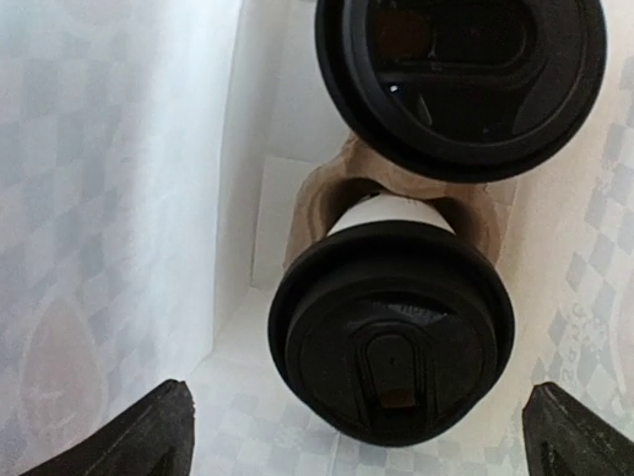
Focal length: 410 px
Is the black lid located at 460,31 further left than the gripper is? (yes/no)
no

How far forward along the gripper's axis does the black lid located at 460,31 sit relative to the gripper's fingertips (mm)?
45 mm

